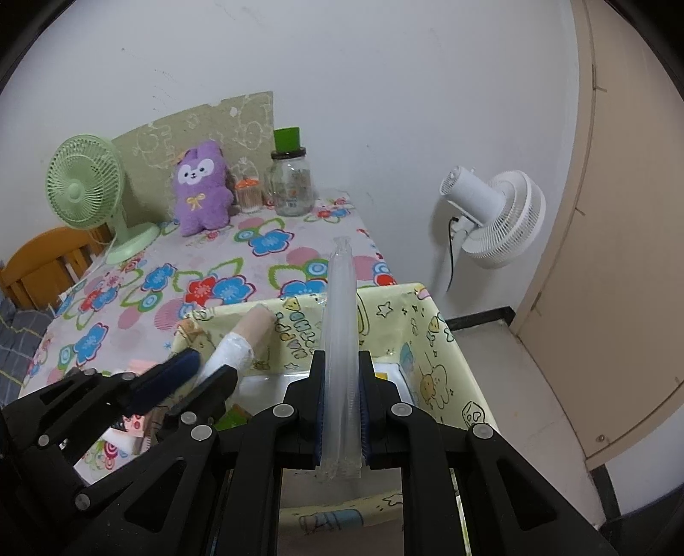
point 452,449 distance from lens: 2.5 in
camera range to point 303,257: 16.1 in
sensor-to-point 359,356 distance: 4.3 in
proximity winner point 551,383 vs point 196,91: point 196,91
